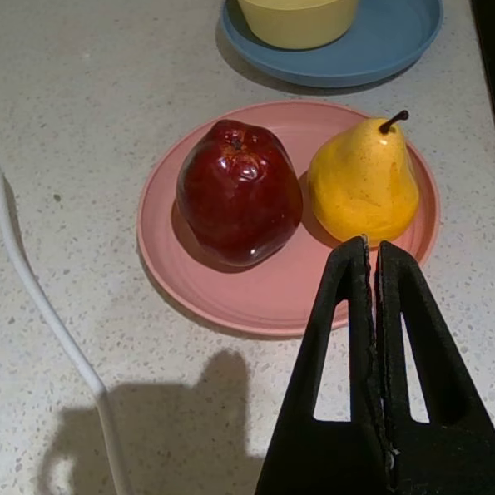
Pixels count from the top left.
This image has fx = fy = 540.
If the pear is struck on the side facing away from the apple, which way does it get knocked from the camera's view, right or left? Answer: left
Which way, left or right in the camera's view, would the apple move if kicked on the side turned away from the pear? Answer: right
